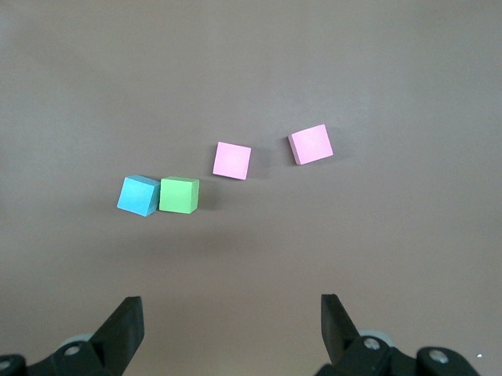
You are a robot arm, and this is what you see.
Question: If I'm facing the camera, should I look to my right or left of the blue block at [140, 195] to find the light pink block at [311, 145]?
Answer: left

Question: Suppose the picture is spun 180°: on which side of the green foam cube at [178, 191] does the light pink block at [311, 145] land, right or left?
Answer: left

